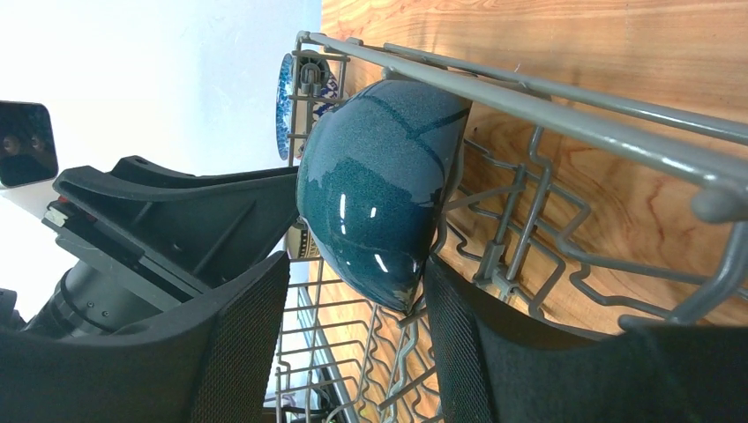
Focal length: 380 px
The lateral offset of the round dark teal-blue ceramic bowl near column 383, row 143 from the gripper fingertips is 0.4 in right.
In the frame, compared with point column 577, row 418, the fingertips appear higher.
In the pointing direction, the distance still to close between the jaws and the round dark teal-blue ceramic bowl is 1.2 in.
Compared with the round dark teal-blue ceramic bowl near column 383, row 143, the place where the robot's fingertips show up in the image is lower.
